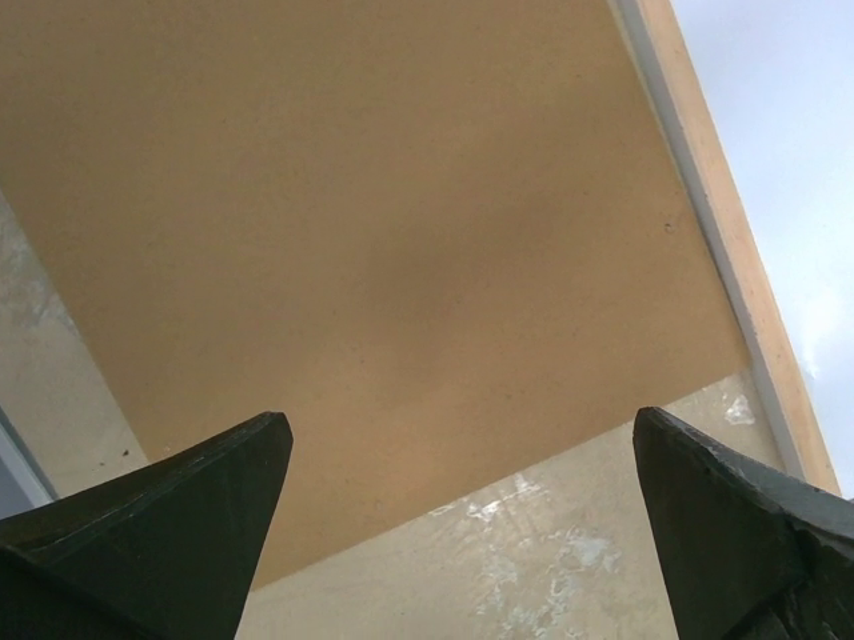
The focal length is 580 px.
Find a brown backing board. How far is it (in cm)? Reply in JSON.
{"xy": [347, 199], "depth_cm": 28.2}
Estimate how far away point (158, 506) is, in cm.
8.8
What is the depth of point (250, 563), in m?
0.123
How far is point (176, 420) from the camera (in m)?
0.290
